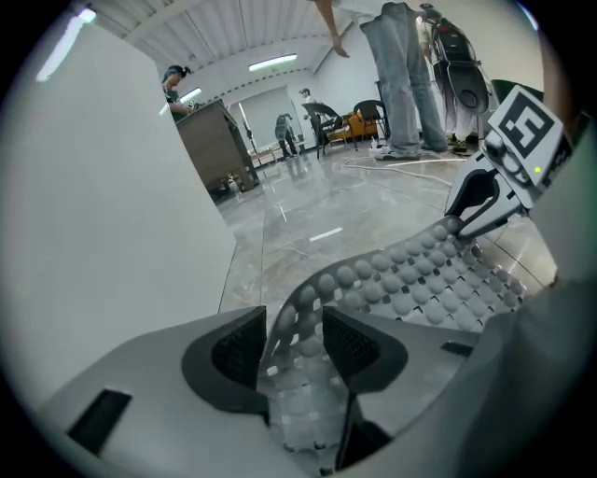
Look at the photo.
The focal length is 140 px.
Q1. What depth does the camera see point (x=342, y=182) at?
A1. approx. 534 mm

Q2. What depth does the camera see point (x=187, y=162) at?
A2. approx. 246 mm

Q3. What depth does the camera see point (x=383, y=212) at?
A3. approx. 286 mm

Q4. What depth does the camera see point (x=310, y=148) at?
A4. approx. 4190 mm

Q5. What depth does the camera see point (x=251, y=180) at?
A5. approx. 1093 mm

